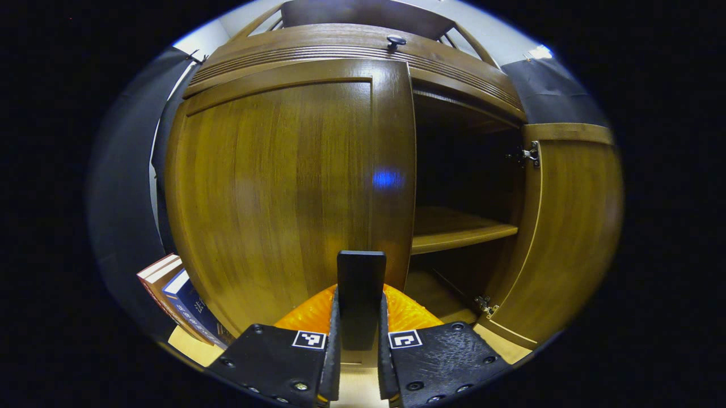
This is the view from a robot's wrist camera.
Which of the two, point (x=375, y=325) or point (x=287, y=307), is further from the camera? Point (x=287, y=307)
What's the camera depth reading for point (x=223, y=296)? 14.6cm
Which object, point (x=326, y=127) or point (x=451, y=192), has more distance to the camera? Point (x=451, y=192)
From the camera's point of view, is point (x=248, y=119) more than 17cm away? No
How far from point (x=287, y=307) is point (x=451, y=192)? 46.0cm
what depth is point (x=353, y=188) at 12.9cm
